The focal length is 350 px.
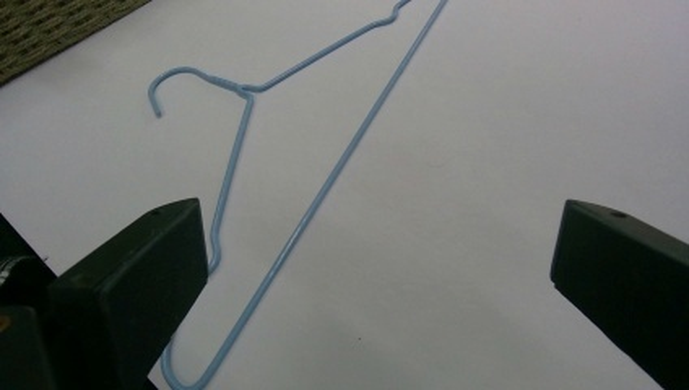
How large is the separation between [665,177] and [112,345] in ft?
0.950

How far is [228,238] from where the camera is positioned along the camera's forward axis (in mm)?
225

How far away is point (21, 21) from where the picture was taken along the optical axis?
326 mm

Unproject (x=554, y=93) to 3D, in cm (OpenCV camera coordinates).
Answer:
(16.0, -7.7, 26.4)

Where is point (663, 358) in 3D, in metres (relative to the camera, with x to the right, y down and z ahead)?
(0.061, 0.031, 0.067)

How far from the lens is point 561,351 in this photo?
172mm

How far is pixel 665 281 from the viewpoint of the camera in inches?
2.58

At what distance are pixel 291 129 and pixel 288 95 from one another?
0.129ft

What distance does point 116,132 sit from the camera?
28.8 centimetres

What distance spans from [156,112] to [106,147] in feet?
0.155

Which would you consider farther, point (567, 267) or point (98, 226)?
point (98, 226)

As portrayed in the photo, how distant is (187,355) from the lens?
18.8cm

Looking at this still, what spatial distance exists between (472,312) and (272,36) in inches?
11.70

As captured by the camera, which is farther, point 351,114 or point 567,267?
point 351,114

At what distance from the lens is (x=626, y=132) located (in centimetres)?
23.9

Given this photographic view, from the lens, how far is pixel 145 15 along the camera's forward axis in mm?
382

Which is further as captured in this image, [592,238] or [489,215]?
[489,215]
